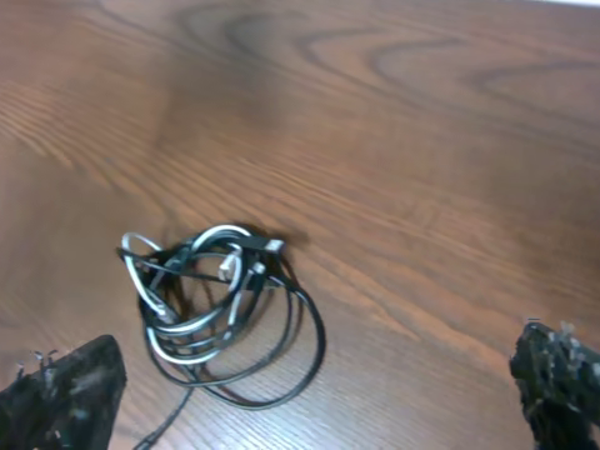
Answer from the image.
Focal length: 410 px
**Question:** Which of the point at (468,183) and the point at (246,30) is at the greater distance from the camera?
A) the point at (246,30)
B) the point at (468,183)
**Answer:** A

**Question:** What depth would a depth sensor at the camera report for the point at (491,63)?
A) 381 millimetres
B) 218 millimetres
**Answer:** A

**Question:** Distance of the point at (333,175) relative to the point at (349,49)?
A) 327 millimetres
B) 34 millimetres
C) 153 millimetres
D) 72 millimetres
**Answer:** C

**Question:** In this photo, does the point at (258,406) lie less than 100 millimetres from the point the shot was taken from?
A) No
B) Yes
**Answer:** A

